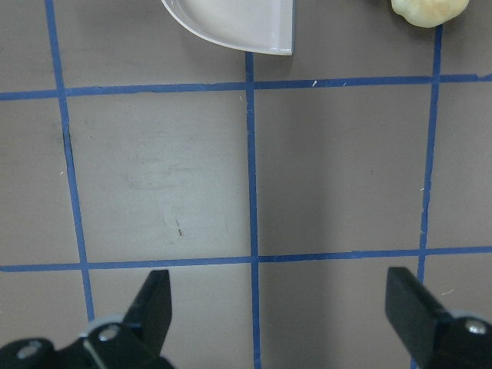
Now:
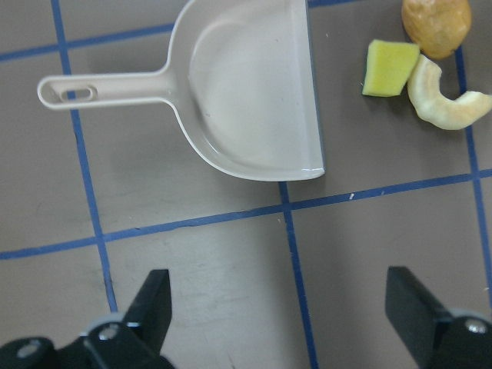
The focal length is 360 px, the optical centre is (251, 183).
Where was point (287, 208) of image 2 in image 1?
[250, 87]
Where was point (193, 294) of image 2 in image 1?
[149, 160]
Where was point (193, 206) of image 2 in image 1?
[157, 71]
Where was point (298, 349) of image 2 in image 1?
[243, 223]
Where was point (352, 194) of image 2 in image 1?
[315, 81]
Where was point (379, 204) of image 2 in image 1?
[339, 95]
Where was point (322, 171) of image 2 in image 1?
[290, 52]
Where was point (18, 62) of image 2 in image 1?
out of view
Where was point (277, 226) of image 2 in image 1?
[239, 103]
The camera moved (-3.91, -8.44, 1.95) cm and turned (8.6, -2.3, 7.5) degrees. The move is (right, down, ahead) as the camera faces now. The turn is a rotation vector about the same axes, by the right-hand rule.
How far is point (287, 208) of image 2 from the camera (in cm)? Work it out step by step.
In image 1: (250, 87)
Lens distortion: small
With the camera's turn undone = (250, 87) rotated by (-8.6, 2.3, -7.5) degrees = (256, 143)
Shift in y = 143 - 208 = -65 px
Pixels from centre = 143 - 183 = -40 px
Depth = (focal length * move down - pixels from centre * move ahead) / shift = (360 * (-8.44) - (-40) * 1.95) / (-65) = (-3038.4 - (-78)) / (-65) = -2960.4 / (-65) = 45.5 cm
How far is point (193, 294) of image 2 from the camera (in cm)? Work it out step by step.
In image 1: (149, 160)
Lens distortion: small
With the camera's turn undone = (149, 160) rotated by (-8.6, 2.3, -7.5) degrees = (165, 226)
Shift in y = 226 - 294 = -68 px
Pixels from centre = 226 - 183 = 43 px
Depth = (focal length * move down - pixels from centre * move ahead) / shift = (360 * (-8.44) - 43 * 1.95) / (-68) = (-3038.4 - 83.85) / (-68) = -3122.25 / (-68) = 45.9 cm
